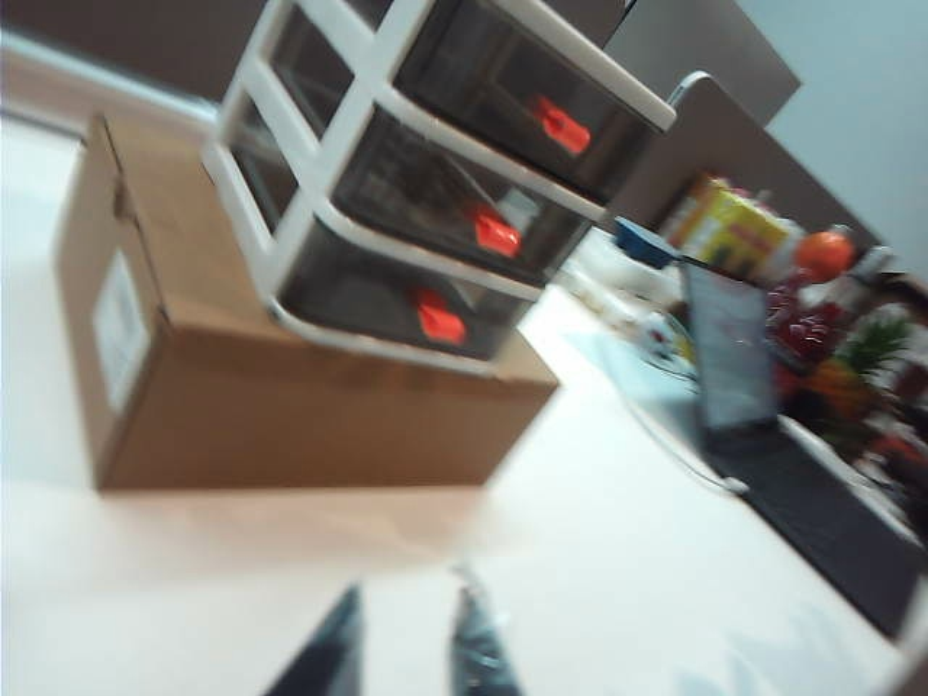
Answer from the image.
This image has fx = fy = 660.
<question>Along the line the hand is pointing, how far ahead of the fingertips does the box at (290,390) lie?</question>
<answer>Depth-wise, along the approach, the box at (290,390) lies in front of the fingers by 18.4 centimetres.</answer>
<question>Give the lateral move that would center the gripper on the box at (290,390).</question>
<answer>The horizontal offset in the image from the tool tip to the box at (290,390) is 7.6 centimetres left.</answer>
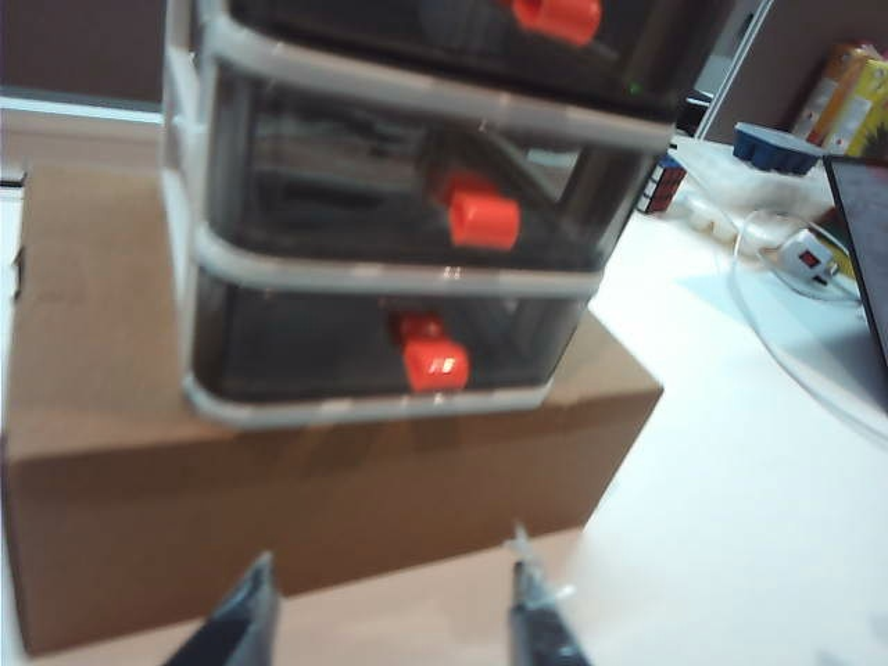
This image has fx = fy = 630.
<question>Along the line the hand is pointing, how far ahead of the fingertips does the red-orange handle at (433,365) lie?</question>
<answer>Depth-wise, along the approach, the red-orange handle at (433,365) lies in front of the fingers by 9.8 centimetres.</answer>
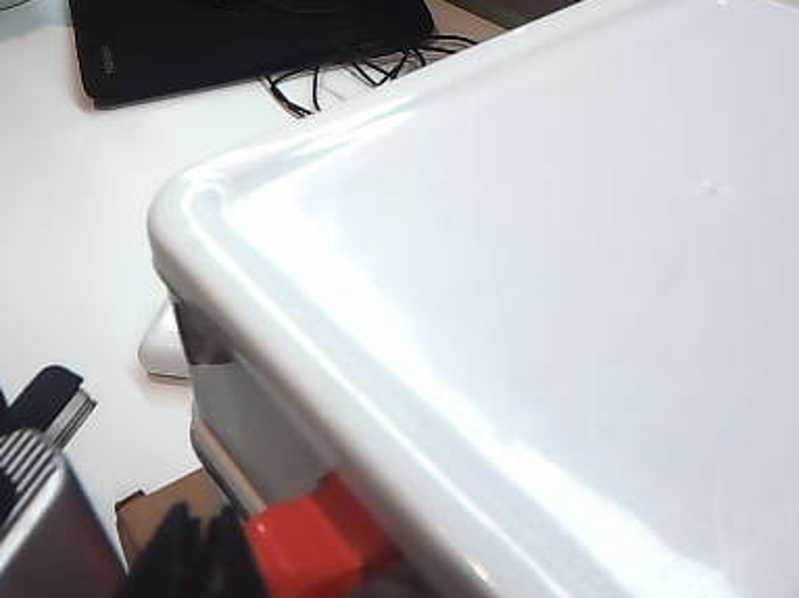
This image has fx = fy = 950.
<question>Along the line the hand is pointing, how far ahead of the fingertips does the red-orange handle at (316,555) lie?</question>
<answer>Depth-wise, along the approach, the red-orange handle at (316,555) lies in front of the fingers by 2.6 centimetres.</answer>
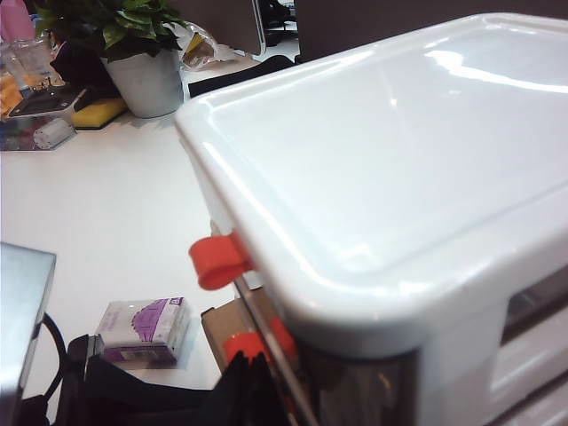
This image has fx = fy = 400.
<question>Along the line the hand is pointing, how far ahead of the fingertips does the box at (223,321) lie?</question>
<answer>Depth-wise, along the approach, the box at (223,321) lies in front of the fingers by 12.9 centimetres.</answer>
